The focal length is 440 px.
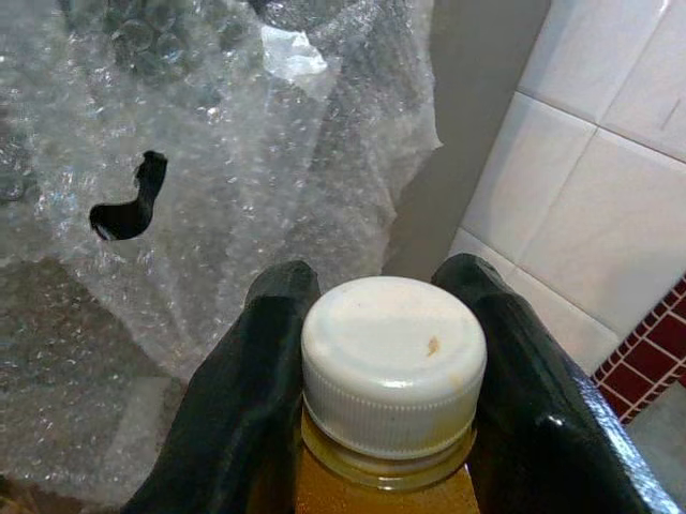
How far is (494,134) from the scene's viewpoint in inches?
20.78

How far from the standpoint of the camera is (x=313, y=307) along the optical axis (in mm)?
72

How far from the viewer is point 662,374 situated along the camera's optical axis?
0.505m

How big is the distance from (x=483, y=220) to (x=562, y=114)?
0.558 ft

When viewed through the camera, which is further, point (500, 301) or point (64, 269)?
point (64, 269)

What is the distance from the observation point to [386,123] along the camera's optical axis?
262 millimetres

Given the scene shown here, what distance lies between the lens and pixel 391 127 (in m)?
0.270

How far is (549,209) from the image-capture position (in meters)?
0.554

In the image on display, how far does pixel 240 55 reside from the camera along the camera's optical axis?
16.7 centimetres

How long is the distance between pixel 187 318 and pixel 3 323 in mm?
90

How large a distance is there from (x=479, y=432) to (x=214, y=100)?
0.483ft

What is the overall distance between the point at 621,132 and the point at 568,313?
233mm

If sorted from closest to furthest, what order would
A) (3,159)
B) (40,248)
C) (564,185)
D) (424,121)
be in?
(3,159) < (40,248) < (424,121) < (564,185)

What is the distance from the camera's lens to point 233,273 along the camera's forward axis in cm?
19.8

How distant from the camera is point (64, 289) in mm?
203

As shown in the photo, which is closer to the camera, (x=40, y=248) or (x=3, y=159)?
(x=3, y=159)

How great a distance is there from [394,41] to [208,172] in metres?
0.146

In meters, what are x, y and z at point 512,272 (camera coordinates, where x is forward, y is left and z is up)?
(0.613, -0.239, -0.029)

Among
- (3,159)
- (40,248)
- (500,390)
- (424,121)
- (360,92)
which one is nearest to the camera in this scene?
(500,390)

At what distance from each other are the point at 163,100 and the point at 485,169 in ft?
1.684

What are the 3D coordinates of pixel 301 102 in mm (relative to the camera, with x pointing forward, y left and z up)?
(196, 19, 68)

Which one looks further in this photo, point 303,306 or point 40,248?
point 40,248

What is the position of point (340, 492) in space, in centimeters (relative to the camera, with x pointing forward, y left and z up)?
(6.4, 0.0, -3.6)
